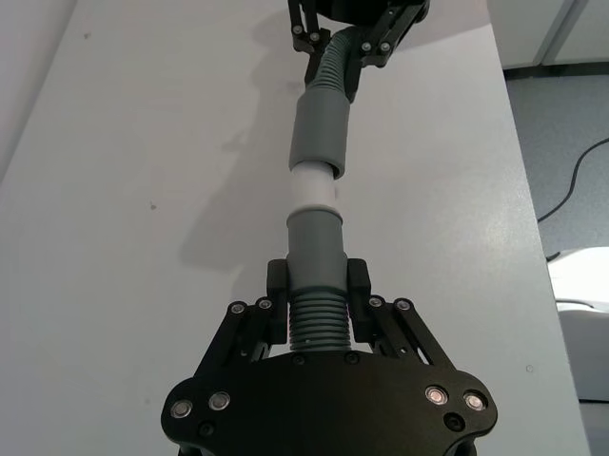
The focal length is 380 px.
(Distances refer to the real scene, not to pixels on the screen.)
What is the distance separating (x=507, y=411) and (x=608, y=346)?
0.411 m

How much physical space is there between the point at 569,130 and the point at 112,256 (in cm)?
141.0

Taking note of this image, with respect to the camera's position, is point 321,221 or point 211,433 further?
point 321,221

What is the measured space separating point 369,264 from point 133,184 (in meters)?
0.240

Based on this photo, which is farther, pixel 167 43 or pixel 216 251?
pixel 167 43

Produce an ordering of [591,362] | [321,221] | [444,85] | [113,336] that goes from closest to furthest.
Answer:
1. [321,221]
2. [113,336]
3. [444,85]
4. [591,362]

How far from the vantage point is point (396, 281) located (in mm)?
309

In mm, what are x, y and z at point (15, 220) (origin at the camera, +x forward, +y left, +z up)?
(342, 266, 8)

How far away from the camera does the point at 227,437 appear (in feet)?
0.331

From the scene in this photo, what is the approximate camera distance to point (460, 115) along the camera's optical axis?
1.270 feet

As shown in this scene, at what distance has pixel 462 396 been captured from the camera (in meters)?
0.110

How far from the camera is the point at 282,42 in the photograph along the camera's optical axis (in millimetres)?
458

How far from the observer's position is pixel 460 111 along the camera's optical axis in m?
0.389

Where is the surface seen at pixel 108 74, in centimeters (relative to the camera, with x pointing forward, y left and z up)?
(44.8, 23.5, 18.8)

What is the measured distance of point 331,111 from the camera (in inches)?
7.80

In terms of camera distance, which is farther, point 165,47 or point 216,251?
point 165,47

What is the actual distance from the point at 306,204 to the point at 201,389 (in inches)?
3.76

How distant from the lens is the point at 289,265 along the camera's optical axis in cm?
17.2

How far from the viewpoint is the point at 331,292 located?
0.163 meters

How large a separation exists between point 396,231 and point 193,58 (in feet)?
1.068

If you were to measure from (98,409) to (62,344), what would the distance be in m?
0.061

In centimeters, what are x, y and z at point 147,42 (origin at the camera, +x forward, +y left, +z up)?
(47.4, 20.0, 24.0)

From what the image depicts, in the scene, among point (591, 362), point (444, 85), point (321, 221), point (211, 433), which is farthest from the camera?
point (591, 362)
